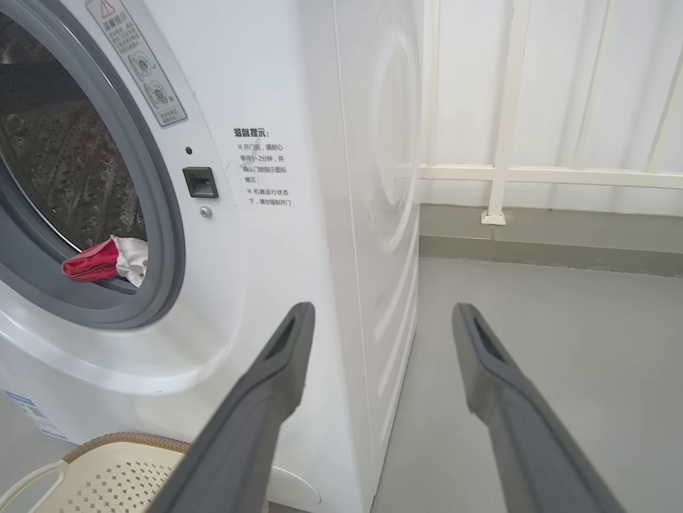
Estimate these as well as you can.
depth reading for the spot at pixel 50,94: 59.2 cm
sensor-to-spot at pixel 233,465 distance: 6.0 cm
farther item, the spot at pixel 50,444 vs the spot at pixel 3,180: The spot at pixel 50,444
